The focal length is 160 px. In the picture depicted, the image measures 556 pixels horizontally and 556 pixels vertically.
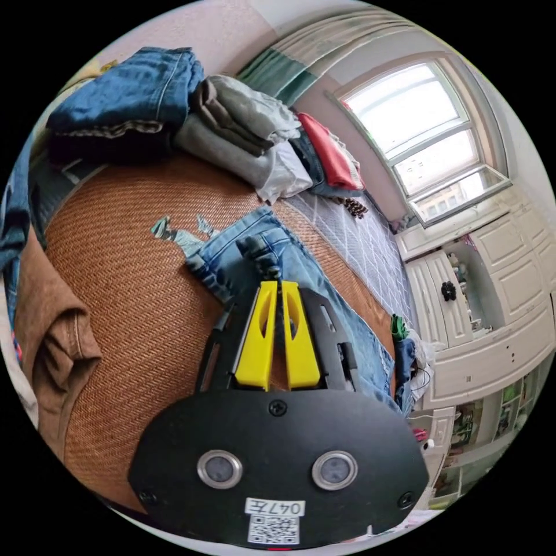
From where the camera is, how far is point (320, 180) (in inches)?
27.64

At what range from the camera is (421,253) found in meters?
2.229

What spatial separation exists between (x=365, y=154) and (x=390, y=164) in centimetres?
76.3

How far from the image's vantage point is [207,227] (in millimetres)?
336

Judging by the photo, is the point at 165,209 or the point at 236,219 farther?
the point at 236,219

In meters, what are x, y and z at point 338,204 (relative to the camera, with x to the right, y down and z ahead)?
(0.445, -0.586, 1.100)

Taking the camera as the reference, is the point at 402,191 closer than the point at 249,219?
No

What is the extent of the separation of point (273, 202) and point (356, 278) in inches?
24.57

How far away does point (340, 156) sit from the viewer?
730 millimetres

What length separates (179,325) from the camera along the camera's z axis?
23.9 centimetres

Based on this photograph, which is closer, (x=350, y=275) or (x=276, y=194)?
(x=276, y=194)

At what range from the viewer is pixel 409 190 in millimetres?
2572

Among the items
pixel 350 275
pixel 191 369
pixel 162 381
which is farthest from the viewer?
pixel 350 275

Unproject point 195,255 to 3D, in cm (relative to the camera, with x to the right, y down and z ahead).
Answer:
(-16.1, -5.2, 28.7)

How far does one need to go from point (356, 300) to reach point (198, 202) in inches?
31.26

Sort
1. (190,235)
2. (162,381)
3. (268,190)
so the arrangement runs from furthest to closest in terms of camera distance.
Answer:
1. (268,190)
2. (190,235)
3. (162,381)

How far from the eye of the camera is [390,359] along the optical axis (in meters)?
0.923

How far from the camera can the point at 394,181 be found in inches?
86.93

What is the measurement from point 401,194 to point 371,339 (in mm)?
3185

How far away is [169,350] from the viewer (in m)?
0.214

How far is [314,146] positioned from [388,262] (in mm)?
1787

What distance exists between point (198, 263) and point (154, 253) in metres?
0.084

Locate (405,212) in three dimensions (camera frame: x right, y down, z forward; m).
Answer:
(2.673, -1.489, 2.644)
